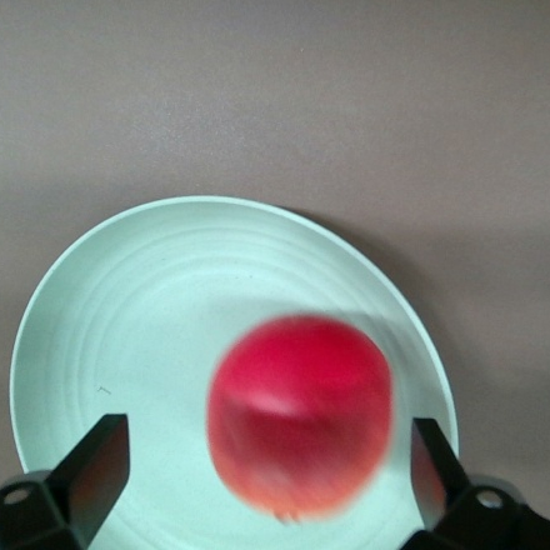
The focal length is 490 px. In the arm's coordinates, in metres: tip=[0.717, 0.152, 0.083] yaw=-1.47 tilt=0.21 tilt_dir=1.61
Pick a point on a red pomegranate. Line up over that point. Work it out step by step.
Red pomegranate: at (300, 415)
Where the gripper would land: (290, 400)
Error right in the picture ≈ 0.004 m
Error up in the picture ≈ -0.005 m
Picture right, in the arm's axes = (cos(yaw), sin(yaw)) = (cos(-1.47), sin(-1.47)) = (0.101, -0.995)
Picture up, in the arm's axes = (-sin(yaw), cos(yaw)) = (0.995, 0.101)
Move = error right × picture right + error up × picture up = 0.004 × (0.101, -0.995) + (-0.005) × (0.995, 0.101) = (-0.005, -0.004) m
Goal = tip + move = (0.717, 0.152) + (-0.005, -0.004) = (0.712, 0.148) m
Distance to move = √((-0.005)² + (-0.004)²) = 0.006 m
Lined up to begin with (within 0.02 m)? 0.006 < 0.02, so yes
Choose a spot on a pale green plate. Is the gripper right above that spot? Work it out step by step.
Pale green plate: at (154, 288)
Where the gripper would land: (290, 400)
Error right in the picture ≈ -0.082 m
Error up in the picture ≈ 0.033 m
Picture right, in the arm's axes = (cos(yaw), sin(yaw)) = (cos(-1.47), sin(-1.47)) = (0.101, -0.995)
Picture up, in the arm's axes = (-sin(yaw), cos(yaw)) = (0.995, 0.101)
Move = error right × picture right + error up × picture up = -0.082 × (0.101, -0.995) + 0.033 × (0.995, 0.101) = (0.025, 0.085) m
Goal = tip + move = (0.717, 0.152) + (0.025, 0.085) = (0.742, 0.237) m
Distance to move = √(0.025² + 0.085²) = 0.089 m
Lined up (within 0.02 m)? 0.089 ≥ 0.02, so no
